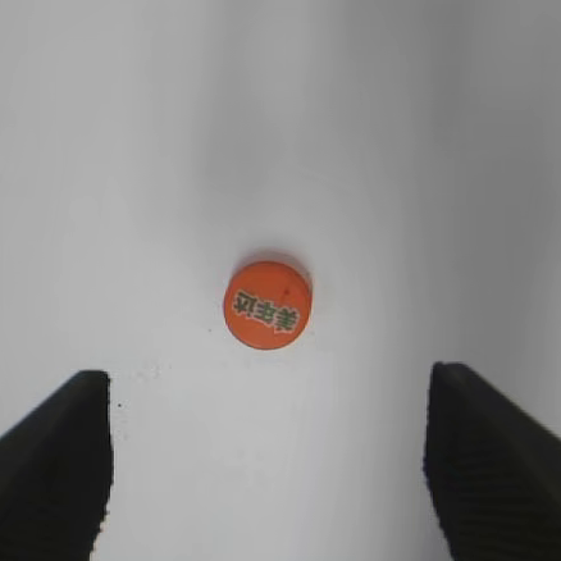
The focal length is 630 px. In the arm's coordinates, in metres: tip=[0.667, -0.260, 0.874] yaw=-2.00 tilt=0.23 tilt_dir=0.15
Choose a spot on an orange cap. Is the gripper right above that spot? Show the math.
Orange cap: pixel (267, 304)
Where the gripper would land: (298, 303)
Error right in the picture ≈ -0.010 m
Error up in the picture ≈ 0.001 m
Picture right, in the arm's axes = (cos(yaw), sin(yaw)) = (cos(-2.00), sin(-2.00)) = (-0.416, -0.909)
Picture up, in the arm's axes = (-sin(yaw), cos(yaw)) = (0.909, -0.416)
Move = error right · picture right + error up · picture up = -0.010 · (-0.416, -0.909) + 0.001 · (0.909, -0.416) = (0.005, 0.009) m
Target = tip + move = (0.667, -0.260) + (0.005, 0.009) = (0.672, -0.251) m
Length of the move = √(0.005² + 0.009²) = 0.010 m
Lined up (within 0.02 m)? 0.010 < 0.02, so yes
